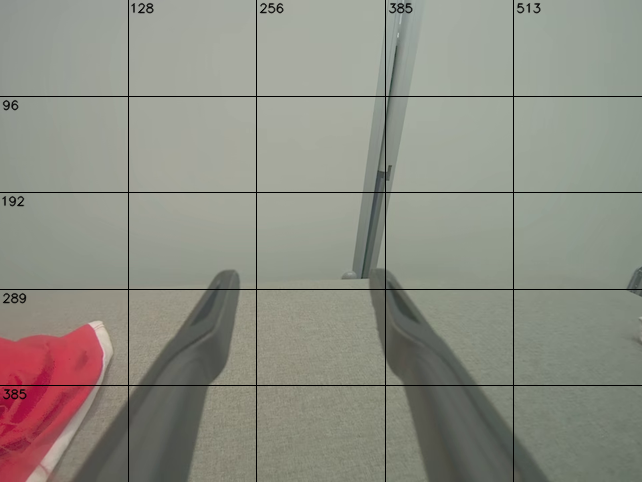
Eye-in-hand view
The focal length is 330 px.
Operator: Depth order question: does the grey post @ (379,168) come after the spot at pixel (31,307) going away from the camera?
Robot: yes
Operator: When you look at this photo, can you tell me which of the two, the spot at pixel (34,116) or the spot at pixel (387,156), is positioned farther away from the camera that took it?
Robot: spot at pixel (387,156)
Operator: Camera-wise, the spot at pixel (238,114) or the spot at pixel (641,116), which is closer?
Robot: spot at pixel (238,114)
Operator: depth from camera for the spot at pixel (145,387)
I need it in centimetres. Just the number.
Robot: 6.2
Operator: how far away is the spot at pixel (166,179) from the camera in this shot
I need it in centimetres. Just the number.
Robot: 63.9
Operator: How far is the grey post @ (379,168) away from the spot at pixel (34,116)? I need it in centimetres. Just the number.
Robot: 66.3
